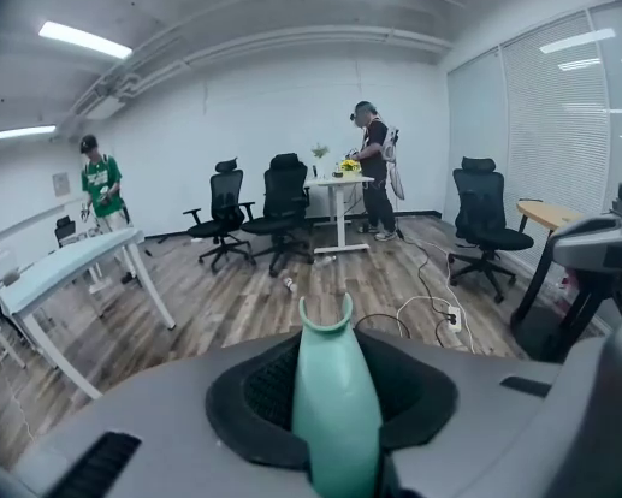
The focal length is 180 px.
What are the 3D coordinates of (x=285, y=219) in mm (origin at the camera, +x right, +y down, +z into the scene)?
(-238, -275, 1677)

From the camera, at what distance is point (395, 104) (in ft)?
6.786

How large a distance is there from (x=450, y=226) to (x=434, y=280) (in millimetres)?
1547

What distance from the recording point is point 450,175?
2226 millimetres

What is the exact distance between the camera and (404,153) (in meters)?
2.353

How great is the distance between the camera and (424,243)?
6.202 ft

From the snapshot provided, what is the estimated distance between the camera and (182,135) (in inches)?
96.59

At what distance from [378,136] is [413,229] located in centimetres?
137.5

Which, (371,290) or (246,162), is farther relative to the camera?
(246,162)

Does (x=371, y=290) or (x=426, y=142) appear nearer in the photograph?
(x=371, y=290)

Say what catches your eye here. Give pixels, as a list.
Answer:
- teal handle (331, 403)

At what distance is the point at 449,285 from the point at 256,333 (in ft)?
4.807

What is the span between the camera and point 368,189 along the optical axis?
1.976 metres

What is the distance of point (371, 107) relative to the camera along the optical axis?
160.0 centimetres

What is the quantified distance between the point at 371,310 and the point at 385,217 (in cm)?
130.8

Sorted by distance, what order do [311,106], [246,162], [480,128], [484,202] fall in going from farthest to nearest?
[246,162] > [311,106] > [480,128] > [484,202]

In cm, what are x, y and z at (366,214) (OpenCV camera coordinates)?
(91.9, -57.2, 288.7)

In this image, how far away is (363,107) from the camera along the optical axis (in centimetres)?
161.5
